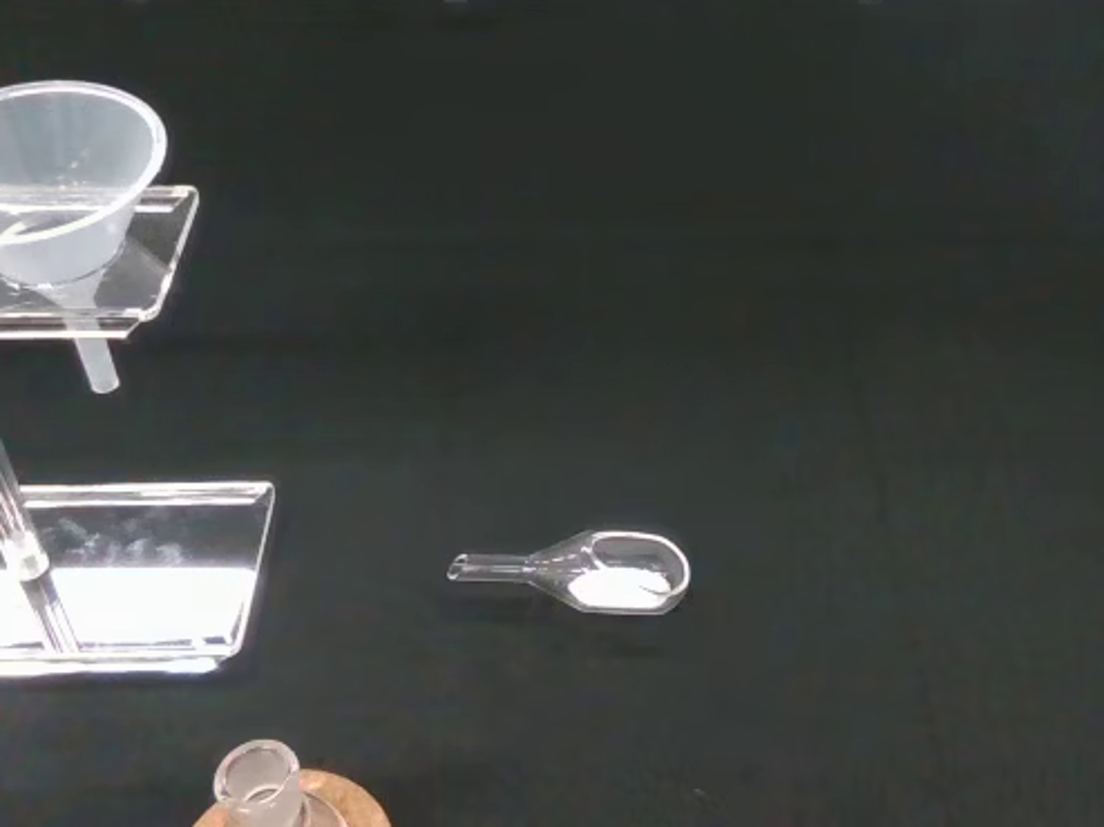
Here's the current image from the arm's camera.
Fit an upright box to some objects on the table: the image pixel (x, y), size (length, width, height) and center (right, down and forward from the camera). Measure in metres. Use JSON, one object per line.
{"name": "clear glass scoop", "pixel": [629, 573], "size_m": [0.105, 0.028, 0.020], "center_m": [0.007, 0.071, 0.613]}

